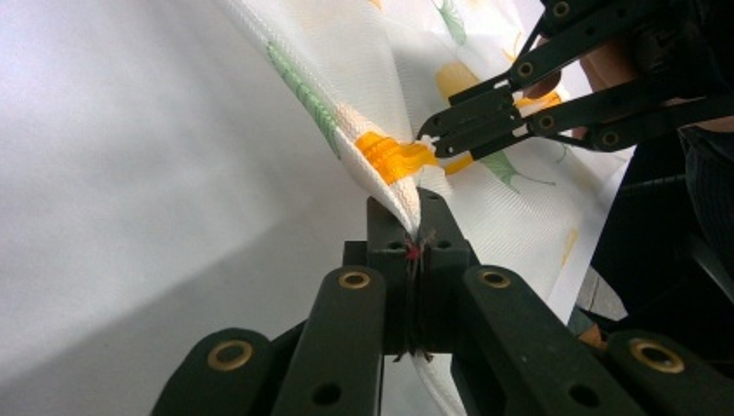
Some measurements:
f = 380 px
Query: In this image, which is closer: point column 137, row 80 or point column 592, row 127?
Result: Of point column 137, row 80 and point column 592, row 127, the one in front from the camera's view is point column 137, row 80.
Query: Under 0.3 m from the camera, point column 263, row 179?
Result: Yes
Query: What's the front-to-back distance from point column 139, row 65 to point column 572, row 215, relative to the camera? Round it.
Result: The extra depth of point column 572, row 215 over point column 139, row 65 is 0.16 m.
Query: Report the depth value at point column 321, row 153. Round it.
Result: Relative to the camera, point column 321, row 153 sits at a depth of 0.15 m.
Query: the depth at point column 30, row 267? Round it.
Result: Point column 30, row 267 is at a depth of 0.09 m.
Query: How much is the distance from point column 592, row 127 to point column 137, row 80? Round it.
Result: Measured in 3D, the distance from point column 592, row 127 to point column 137, row 80 is 0.17 m.
